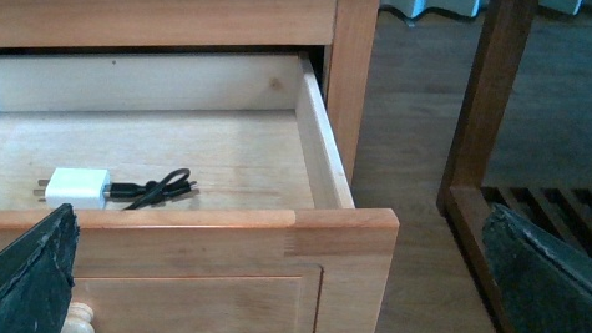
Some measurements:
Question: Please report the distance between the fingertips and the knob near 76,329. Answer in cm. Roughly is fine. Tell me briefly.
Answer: Approximately 23 cm.

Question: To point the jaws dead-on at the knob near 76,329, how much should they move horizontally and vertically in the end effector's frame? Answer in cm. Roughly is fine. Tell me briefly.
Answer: You'd move 10 cm left and 18 cm down.

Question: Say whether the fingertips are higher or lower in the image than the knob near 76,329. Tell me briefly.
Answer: The fingertips are higher in the image.

